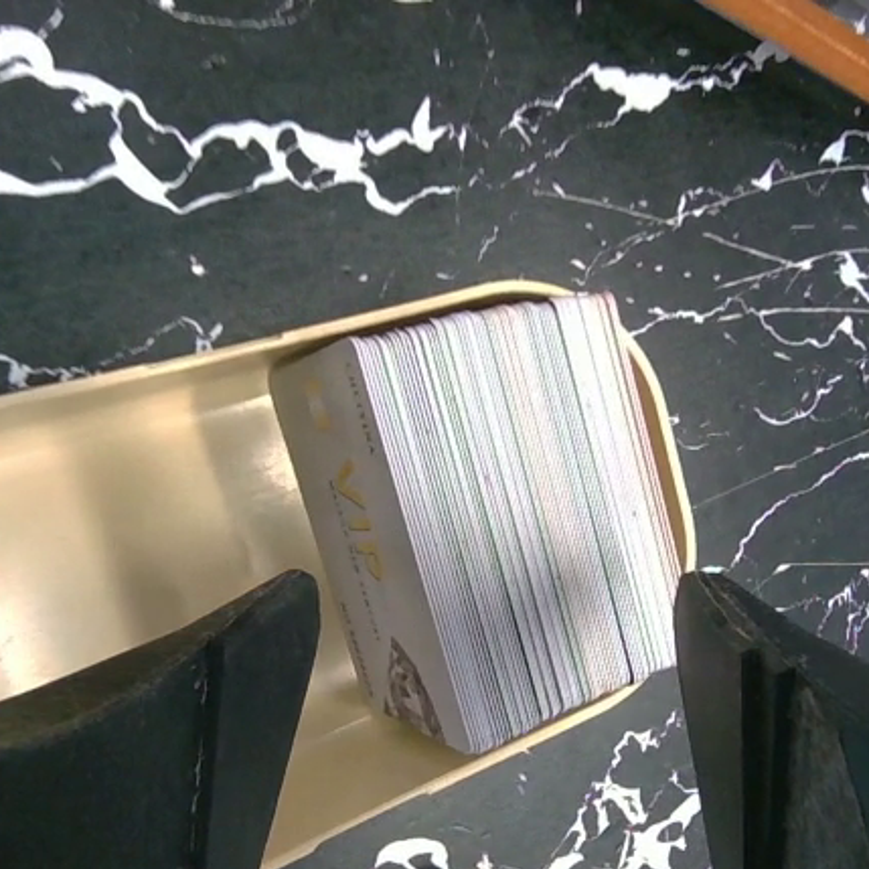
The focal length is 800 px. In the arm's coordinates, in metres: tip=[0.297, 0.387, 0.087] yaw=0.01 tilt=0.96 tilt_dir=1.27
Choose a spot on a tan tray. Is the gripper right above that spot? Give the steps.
Tan tray: at (71, 521)
Spot straight below the gripper: (479, 579)
Offset right in the image ≈ -0.075 m
Offset up in the image ≈ 0.011 m
Image right, in the arm's axes = (cos(yaw), sin(yaw)) = (cos(0.01), sin(0.01)) = (1.000, 0.010)
Image up, in the arm's axes = (-sin(yaw), cos(yaw)) = (-0.010, 1.000)
Move = offset right · image right + offset up · image up = -0.075 · (1.000, 0.010) + 0.011 · (-0.010, 1.000) = (-0.075, 0.010) m
Goal = tip + move = (0.297, 0.387) + (-0.075, 0.010) = (0.222, 0.397) m
Distance to move = √((-0.075)² + 0.010²) = 0.076 m
Lined up (within 0.02 m)? 0.076 ≥ 0.02, so no
